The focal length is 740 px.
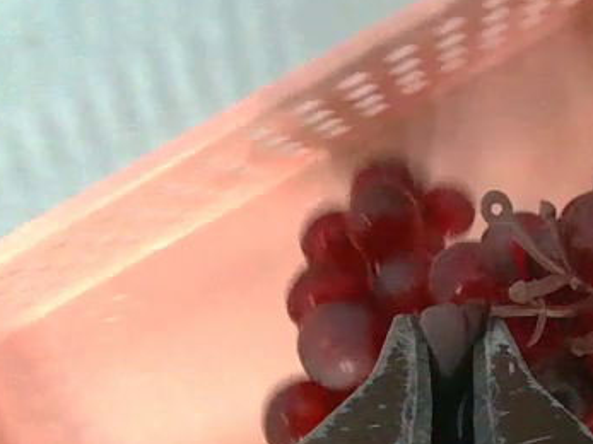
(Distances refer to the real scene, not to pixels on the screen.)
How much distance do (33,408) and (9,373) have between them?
1.6cm

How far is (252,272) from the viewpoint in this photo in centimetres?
27.6

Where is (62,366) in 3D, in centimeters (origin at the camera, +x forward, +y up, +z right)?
(29.0, -5.3, -8.3)

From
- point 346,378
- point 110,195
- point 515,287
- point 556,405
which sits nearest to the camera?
point 556,405

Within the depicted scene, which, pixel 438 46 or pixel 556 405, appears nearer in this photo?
pixel 556 405

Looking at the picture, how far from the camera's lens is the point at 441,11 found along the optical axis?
0.612 ft

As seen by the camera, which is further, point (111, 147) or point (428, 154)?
point (111, 147)

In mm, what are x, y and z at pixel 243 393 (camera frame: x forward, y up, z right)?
(278, -63, -18)

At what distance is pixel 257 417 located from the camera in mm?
278

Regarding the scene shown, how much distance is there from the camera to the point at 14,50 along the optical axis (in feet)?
0.965

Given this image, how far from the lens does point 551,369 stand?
0.465 feet

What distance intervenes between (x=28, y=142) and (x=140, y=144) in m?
0.041

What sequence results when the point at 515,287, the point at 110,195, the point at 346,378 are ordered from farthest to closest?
the point at 110,195
the point at 346,378
the point at 515,287

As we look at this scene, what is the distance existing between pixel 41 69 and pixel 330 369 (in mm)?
179

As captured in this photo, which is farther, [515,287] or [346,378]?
[346,378]

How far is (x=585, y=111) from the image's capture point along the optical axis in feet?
0.822

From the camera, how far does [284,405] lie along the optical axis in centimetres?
17.7

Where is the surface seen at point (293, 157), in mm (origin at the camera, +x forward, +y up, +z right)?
(248, 21, 0)

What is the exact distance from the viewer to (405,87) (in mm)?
237

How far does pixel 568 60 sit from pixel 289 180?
4.29 inches

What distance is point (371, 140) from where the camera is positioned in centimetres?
26.5

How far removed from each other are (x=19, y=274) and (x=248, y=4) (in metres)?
0.122
